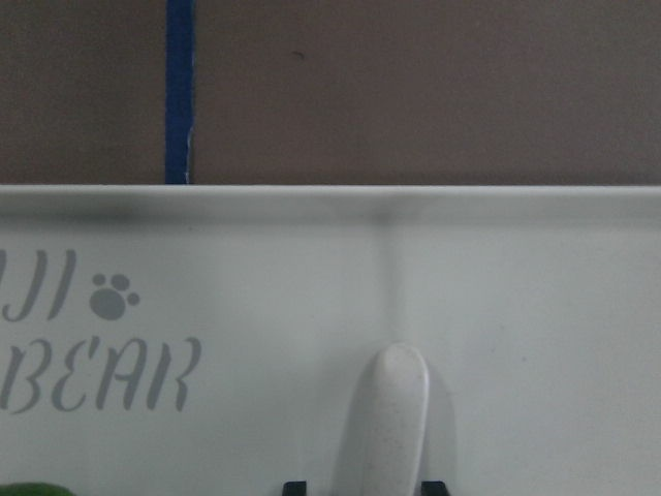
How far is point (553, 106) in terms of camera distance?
164mm

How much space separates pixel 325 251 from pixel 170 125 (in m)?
0.068

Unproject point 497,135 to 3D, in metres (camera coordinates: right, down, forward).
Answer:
(0.057, -0.039, 0.163)

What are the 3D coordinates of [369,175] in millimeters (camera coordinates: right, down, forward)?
(13, -26, 163)

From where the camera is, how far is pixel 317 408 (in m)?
0.158

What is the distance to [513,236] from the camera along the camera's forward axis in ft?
0.525

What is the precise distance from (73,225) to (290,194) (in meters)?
0.073

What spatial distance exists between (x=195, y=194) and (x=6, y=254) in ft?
0.222

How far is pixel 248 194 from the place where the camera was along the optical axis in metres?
0.155

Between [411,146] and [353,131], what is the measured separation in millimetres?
20

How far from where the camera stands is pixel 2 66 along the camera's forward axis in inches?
6.44

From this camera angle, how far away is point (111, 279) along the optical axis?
0.521ft

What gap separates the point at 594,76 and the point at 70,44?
180 mm

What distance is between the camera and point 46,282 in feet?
0.520

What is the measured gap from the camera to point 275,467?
0.515 ft

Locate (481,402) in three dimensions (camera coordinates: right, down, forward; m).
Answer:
(0.050, 0.050, 0.158)

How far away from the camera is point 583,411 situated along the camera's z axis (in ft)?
0.518

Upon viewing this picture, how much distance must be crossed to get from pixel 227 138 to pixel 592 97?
0.411 ft
